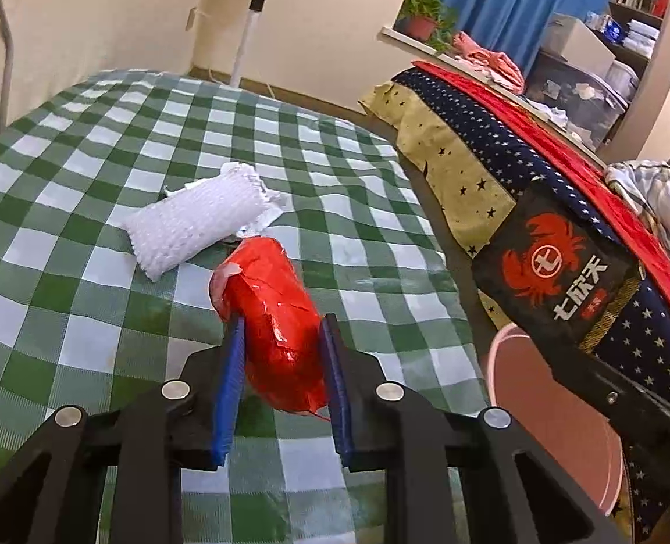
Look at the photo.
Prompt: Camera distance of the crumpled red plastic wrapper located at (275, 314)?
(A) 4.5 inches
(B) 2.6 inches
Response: A

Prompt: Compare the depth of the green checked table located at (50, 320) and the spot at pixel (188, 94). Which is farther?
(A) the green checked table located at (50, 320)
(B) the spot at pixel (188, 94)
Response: B

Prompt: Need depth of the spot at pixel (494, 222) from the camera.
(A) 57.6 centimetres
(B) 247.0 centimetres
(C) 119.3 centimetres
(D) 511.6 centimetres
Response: A

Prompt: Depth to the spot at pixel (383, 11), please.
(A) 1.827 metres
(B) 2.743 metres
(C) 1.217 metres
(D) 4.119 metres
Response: C

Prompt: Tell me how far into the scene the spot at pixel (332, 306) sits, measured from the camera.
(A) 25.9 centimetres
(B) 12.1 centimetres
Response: A

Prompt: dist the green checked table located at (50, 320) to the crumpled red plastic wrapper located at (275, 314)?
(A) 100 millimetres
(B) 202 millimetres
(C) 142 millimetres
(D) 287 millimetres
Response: C

